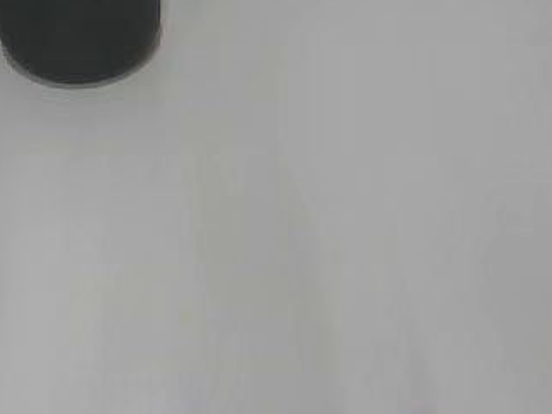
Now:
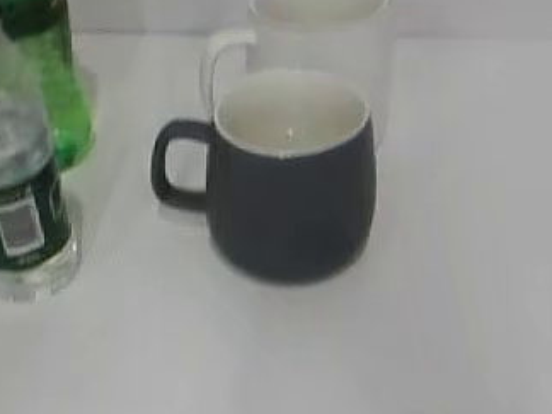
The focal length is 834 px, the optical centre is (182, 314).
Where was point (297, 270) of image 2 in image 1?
[92, 68]
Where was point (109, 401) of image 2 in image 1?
out of view
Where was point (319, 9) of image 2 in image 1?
out of view
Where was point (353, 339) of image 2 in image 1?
[153, 131]
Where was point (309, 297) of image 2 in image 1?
[108, 97]
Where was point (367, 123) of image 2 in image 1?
out of view
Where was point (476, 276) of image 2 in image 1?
[265, 63]
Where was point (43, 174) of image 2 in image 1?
out of view
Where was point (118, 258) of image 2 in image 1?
out of view
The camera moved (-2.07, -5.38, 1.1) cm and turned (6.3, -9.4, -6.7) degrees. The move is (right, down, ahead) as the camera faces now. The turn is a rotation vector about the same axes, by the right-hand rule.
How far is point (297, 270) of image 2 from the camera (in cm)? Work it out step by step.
Same point in image 1: (92, 68)
Lens distortion: small
Corrected for the turn = (92, 68) rotated by (-6.3, 9.4, 6.7) degrees = (253, 165)
Parallax in y = 165 - 270 = -105 px
Pixels from centre = 165 - 314 = -149 px
Depth = (focal length × move down - pixels from centre × move ahead) / parallax = (834 × (-5.38) - (-149) × 1.1) / (-105) = (-4486.92 - (-163.9)) / (-105) = -4323.02 / (-105) = 41.2 cm
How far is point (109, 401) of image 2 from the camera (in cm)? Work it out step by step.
Same point in image 1: out of view, so can't triangulate
Depth ≈ 39.0 cm
